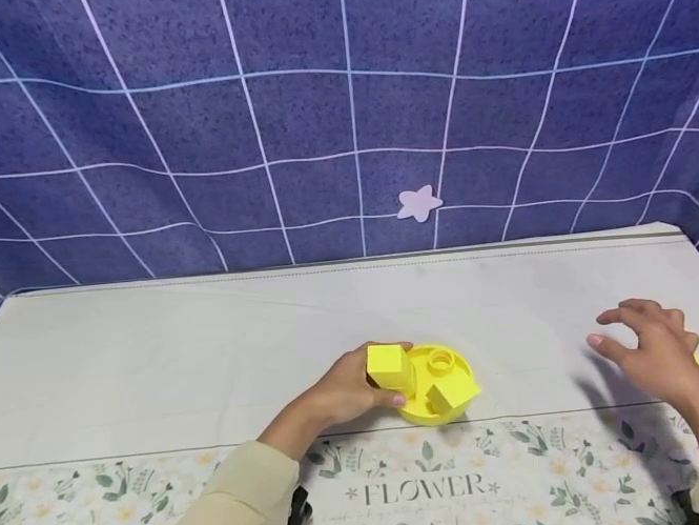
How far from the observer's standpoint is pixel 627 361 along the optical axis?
43.6cm

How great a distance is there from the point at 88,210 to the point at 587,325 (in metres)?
0.631

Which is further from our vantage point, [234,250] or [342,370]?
[234,250]

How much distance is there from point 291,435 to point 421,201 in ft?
1.207

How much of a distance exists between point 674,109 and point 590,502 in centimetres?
50.8

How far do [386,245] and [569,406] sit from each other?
0.342 meters

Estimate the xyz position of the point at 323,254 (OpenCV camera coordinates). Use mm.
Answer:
(-35, -12, 729)

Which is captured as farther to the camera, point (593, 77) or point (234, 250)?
point (234, 250)

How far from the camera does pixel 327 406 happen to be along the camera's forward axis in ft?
1.566

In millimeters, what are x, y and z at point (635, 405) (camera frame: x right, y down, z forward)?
(326, 181, 531)

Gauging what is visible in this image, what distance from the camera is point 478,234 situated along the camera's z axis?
2.365 ft

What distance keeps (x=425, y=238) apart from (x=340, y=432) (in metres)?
0.319

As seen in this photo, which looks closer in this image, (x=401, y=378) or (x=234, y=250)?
(x=401, y=378)

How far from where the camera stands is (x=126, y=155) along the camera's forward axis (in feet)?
1.911

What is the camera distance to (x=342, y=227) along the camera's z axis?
0.694 meters

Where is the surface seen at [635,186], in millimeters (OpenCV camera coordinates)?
(400, -118, 663)

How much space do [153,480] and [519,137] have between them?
58.1cm

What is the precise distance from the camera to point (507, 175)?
2.063 feet

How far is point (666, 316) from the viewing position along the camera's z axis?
474 millimetres

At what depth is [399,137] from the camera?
1.908 feet

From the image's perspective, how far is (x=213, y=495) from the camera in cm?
39.4
